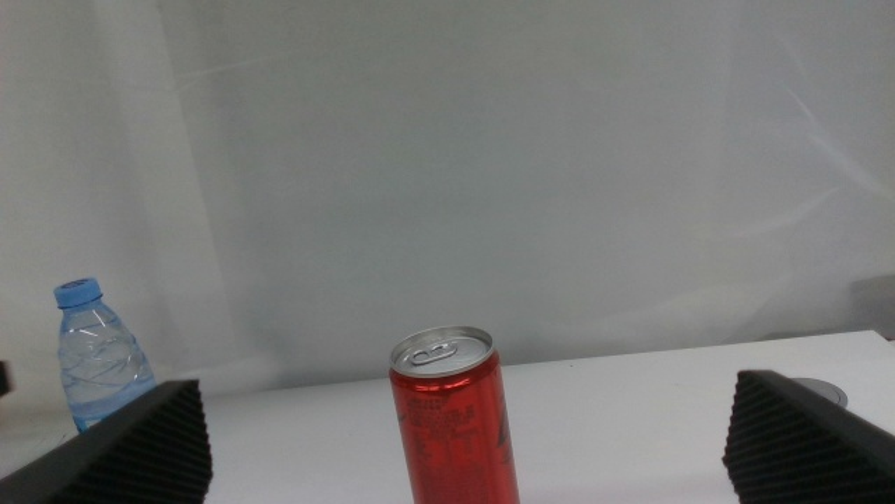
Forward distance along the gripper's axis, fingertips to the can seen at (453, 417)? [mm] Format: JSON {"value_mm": 147}
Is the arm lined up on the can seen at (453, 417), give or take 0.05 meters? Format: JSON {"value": false}
